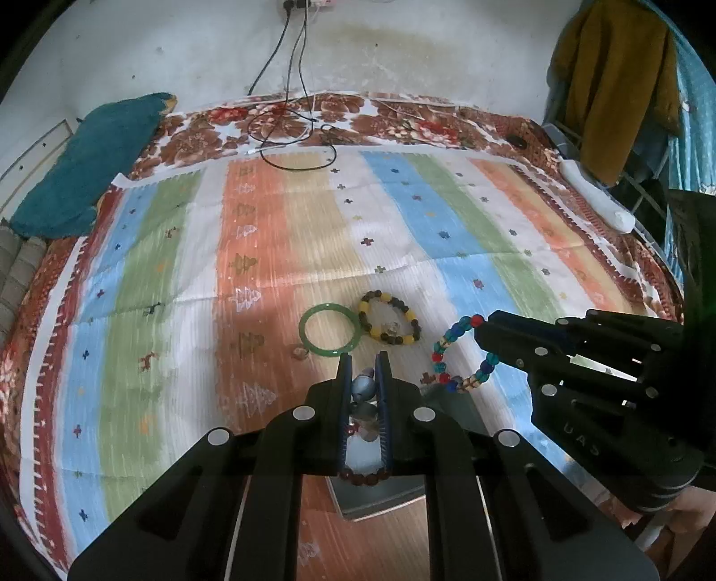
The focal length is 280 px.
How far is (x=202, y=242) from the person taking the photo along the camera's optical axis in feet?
1.253

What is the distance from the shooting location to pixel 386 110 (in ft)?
2.557

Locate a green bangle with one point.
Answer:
(330, 330)

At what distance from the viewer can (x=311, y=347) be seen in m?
0.307

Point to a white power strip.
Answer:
[600,197]

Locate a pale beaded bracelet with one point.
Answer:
(364, 388)

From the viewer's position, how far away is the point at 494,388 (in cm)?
29.4

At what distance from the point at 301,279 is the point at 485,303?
0.268 metres

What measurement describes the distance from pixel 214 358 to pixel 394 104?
95.4cm

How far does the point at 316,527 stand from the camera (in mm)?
183

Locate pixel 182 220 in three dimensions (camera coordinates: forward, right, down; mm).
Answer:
(409, -326, -135)

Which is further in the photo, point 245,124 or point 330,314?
point 245,124

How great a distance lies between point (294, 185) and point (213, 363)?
37.5cm

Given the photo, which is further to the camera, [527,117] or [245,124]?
[527,117]

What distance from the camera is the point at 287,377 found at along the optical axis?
27.9 cm

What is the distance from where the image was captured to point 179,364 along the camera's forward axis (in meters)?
0.262

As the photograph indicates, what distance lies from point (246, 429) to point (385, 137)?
0.784m

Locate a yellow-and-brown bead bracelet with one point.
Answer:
(390, 323)

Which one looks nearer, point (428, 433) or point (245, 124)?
point (428, 433)

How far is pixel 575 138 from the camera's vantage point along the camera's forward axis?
2.726 feet

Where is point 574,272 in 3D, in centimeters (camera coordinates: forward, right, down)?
(46.9, 46.4, -4.9)

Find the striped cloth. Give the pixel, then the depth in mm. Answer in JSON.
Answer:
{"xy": [278, 250], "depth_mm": 392}

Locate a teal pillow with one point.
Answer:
(85,166)
